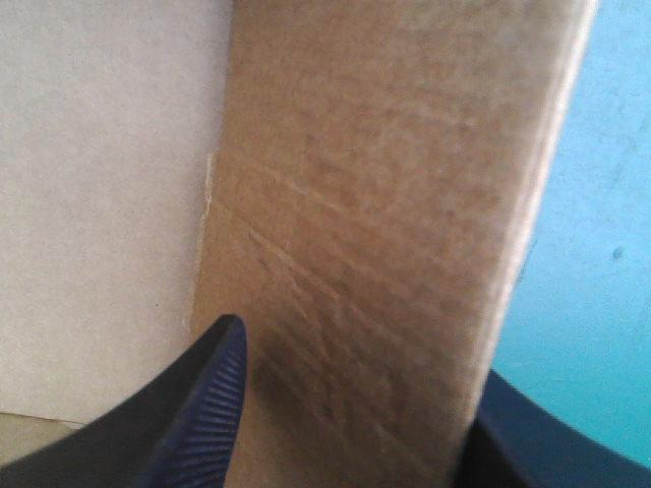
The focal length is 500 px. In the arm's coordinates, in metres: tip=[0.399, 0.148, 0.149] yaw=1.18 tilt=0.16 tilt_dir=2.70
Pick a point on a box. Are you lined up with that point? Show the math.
Box: pixel (387, 153)
Going straight down, the gripper lands at: (329, 352)
Gap right in the picture ≈ 0.009 m
Gap up in the picture ≈ 0.050 m
Picture right, in the arm's axes = (cos(yaw), sin(yaw)) = (cos(1.18), sin(1.18)) = (0.381, 0.925)
Picture up, in the arm's axes = (-sin(yaw), cos(yaw)) = (-0.925, 0.381)
Move = gap right × picture right + gap up × picture up = 0.009 × (0.381, 0.925) + 0.050 × (-0.925, 0.381) = (-0.043, 0.027) m
Goal = tip + move = (0.399, 0.148) + (-0.043, 0.027) = (0.356, 0.175) m
Distance to move = √((-0.043)² + 0.027²) = 0.051 m
Lined up (within 0.02 m)? 0.051 ≥ 0.02, so no
